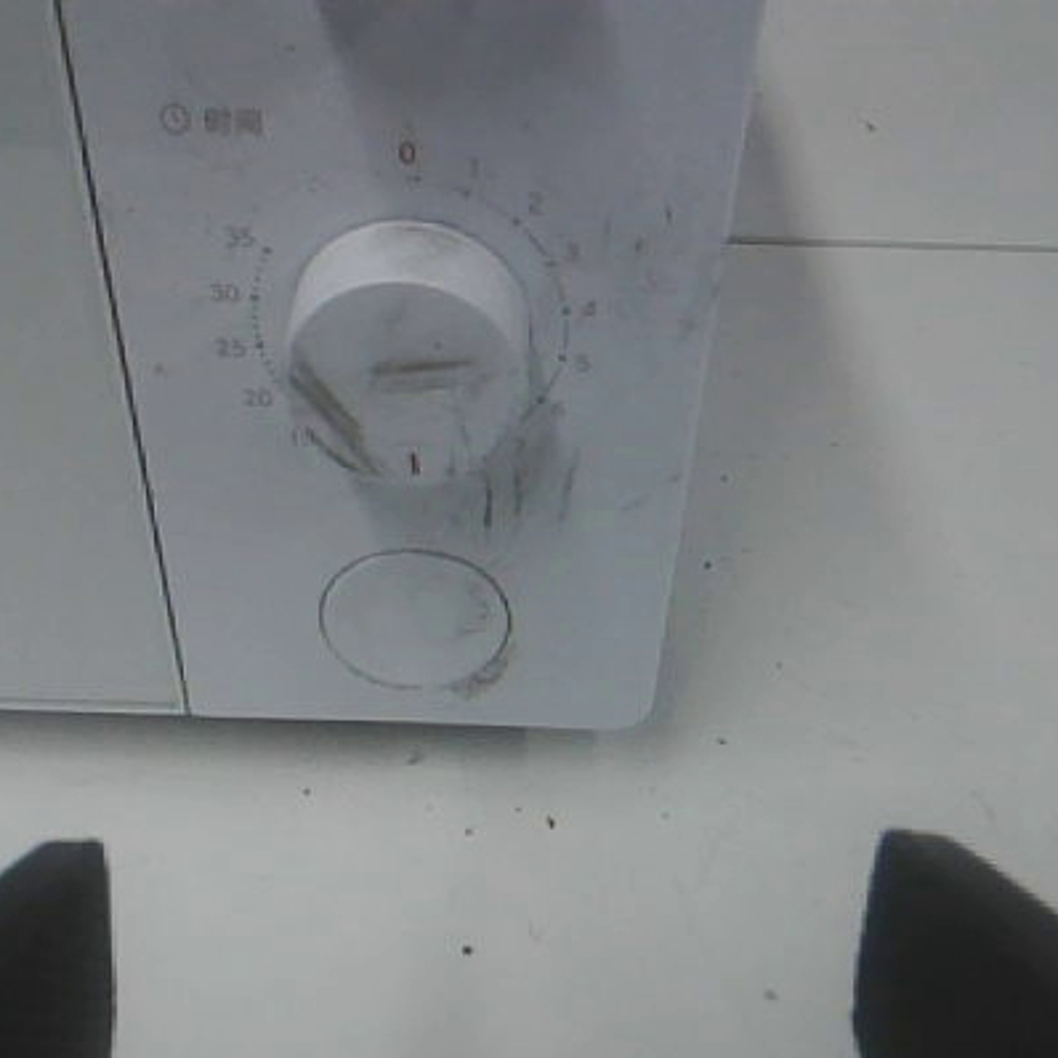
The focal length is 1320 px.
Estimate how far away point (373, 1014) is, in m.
0.24
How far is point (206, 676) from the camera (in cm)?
26.1
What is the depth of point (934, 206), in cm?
49.8
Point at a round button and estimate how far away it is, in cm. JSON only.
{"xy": [416, 618], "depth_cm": 24.7}
